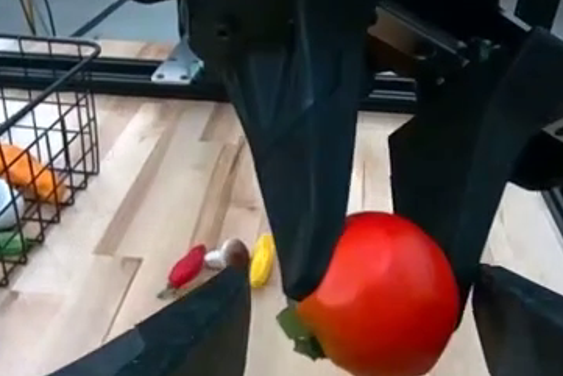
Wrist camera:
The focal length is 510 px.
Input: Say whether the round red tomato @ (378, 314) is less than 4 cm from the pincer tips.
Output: Yes
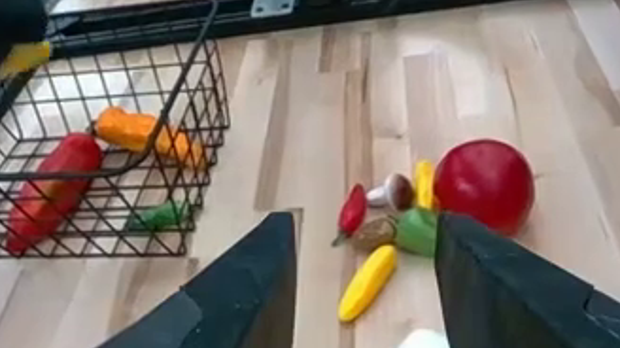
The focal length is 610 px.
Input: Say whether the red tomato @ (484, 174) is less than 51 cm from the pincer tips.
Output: Yes
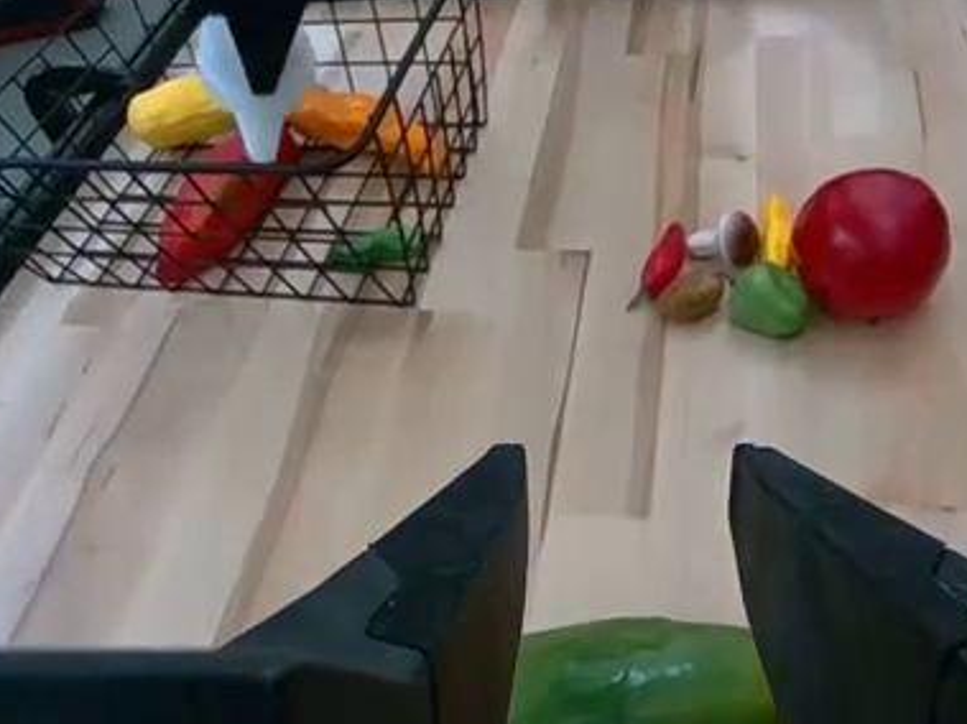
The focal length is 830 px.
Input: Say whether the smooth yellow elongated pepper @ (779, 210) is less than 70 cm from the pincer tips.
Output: Yes
